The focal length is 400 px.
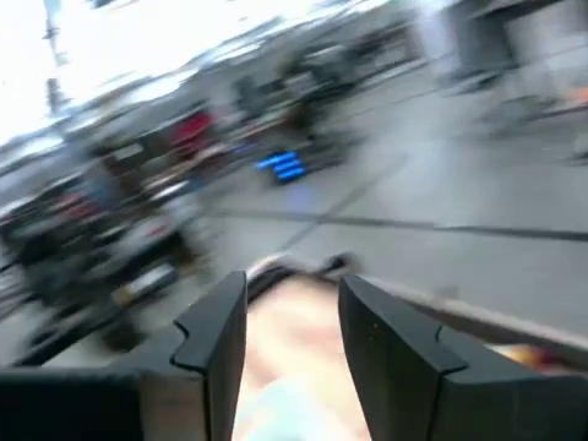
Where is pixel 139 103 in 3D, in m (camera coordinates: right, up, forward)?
(-1.893, 1.427, 4.702)

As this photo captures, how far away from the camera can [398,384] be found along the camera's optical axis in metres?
0.073

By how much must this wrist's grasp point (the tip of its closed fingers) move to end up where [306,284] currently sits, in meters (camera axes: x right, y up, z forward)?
(0.024, -0.113, 0.713)

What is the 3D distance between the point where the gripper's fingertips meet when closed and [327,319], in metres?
0.595

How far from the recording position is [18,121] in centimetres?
404.1

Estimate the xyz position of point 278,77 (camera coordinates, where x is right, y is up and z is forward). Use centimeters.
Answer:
(-21.2, 187.5, 524.3)

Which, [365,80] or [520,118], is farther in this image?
[365,80]

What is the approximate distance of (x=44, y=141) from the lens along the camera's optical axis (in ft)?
13.812

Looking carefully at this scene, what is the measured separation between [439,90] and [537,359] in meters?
5.522

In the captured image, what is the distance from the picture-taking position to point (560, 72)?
3195mm

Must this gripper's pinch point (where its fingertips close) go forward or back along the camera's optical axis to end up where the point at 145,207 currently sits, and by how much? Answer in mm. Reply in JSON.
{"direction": "forward", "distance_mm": 1539}

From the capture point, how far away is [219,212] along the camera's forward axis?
5.399 meters

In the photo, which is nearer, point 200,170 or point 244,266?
point 244,266

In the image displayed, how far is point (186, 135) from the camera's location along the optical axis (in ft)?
16.392

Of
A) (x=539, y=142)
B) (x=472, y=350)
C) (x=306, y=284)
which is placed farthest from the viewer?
(x=539, y=142)

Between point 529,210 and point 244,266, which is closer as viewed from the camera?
point 529,210

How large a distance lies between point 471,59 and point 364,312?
3.855 meters

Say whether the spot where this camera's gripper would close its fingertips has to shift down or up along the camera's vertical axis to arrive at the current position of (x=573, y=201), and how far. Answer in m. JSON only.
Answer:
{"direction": "up", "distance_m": 0.120}

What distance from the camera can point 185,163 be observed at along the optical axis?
5.063 metres

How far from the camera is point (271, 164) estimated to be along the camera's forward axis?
535.2 cm

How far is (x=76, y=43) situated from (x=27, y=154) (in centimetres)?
136.3

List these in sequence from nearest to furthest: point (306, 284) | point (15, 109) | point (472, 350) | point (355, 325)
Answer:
point (472, 350) < point (355, 325) < point (306, 284) < point (15, 109)

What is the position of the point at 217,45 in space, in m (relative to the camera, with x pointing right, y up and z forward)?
(-0.969, 2.193, 4.936)

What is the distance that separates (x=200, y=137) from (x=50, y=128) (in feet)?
5.681

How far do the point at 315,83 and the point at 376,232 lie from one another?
2.920m

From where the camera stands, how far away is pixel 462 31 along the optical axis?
129.56 inches

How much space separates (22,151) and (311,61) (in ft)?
12.032
